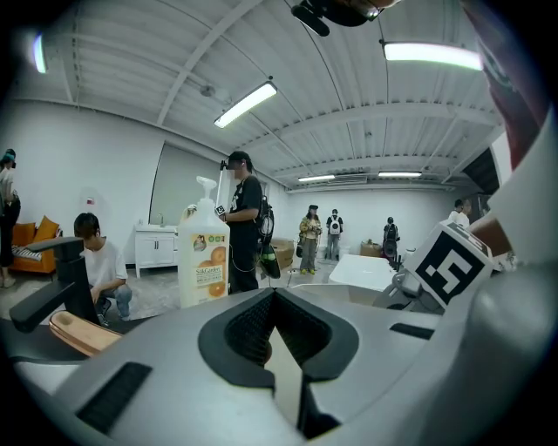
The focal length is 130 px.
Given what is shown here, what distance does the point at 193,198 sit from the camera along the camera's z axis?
8.696 ft

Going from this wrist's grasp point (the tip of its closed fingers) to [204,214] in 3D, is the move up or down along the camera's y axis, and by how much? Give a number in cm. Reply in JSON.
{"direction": "up", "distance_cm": 7.0}

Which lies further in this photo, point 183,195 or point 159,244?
point 183,195

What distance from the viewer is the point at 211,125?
2.112 metres

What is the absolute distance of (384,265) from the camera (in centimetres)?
153.8

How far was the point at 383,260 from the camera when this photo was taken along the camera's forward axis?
5.613ft

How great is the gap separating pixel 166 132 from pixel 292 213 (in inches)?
184.19

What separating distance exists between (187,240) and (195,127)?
3.115 metres

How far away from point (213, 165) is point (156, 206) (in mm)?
1652

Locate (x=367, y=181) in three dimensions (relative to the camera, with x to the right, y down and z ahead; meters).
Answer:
(3.047, -1.390, 3.774)

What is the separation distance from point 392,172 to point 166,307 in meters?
4.881

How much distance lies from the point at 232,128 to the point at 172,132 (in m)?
1.291

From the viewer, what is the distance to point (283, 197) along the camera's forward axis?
5233 mm

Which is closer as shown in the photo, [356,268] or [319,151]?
[356,268]

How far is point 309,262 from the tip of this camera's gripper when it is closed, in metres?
2.841

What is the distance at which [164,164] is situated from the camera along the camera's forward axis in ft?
6.710

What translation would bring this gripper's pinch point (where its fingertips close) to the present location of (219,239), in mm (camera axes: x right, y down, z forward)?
(-120, -20, 136)

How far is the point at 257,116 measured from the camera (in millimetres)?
1922

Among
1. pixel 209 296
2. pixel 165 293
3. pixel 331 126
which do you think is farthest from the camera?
pixel 331 126

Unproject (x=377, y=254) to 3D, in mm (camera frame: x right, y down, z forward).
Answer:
(2838, 886, 3086)

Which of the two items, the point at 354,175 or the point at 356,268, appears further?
the point at 354,175

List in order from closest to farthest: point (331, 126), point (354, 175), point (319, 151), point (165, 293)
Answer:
point (165, 293)
point (331, 126)
point (319, 151)
point (354, 175)

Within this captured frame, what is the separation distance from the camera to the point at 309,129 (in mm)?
1942

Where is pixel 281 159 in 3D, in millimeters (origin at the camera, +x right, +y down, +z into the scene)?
(144, -1807, 3530)

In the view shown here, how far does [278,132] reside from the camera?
2.284 metres

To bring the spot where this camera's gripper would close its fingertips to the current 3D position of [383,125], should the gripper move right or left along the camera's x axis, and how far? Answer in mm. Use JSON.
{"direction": "right", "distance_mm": 1880}

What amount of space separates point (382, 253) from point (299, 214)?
313.5cm
